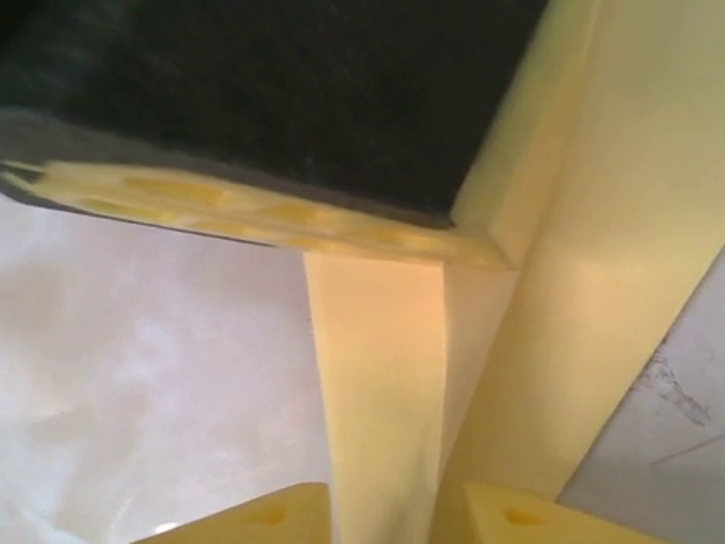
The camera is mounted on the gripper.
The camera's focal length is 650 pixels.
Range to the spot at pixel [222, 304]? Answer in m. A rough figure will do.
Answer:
It's roughly 0.12 m from the lens.
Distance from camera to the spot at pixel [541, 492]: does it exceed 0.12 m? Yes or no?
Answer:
no
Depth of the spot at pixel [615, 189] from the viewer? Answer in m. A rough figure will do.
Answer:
Somewhere near 0.10 m.
